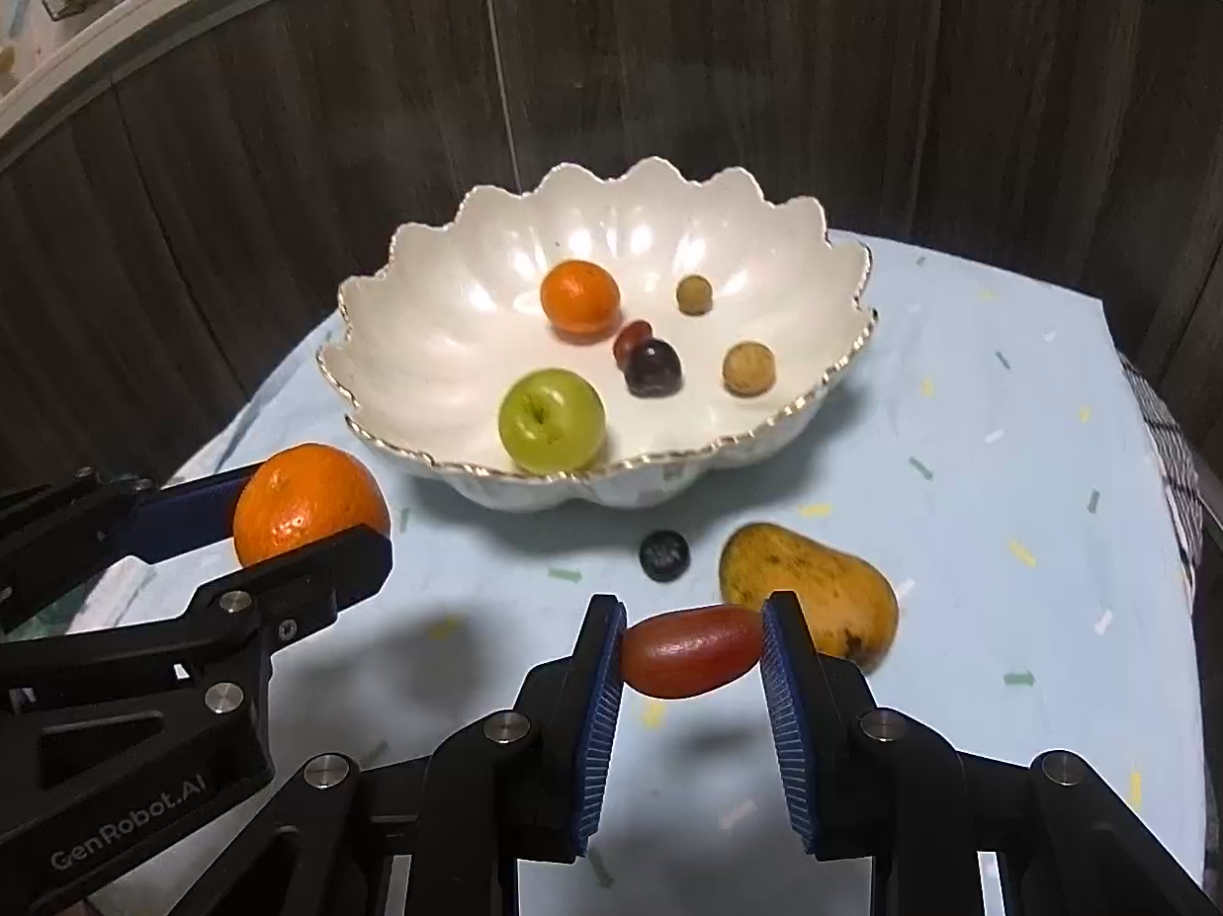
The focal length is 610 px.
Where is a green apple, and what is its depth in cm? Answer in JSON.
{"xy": [551, 421], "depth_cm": 25.0}
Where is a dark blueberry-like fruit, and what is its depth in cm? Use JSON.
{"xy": [664, 553], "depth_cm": 24.5}
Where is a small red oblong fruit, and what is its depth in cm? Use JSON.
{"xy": [690, 650], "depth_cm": 10.9}
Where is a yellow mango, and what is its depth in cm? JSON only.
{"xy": [816, 582], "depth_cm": 20.5}
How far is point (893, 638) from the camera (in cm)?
20.0
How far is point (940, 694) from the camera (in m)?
0.202
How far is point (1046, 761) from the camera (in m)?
0.063
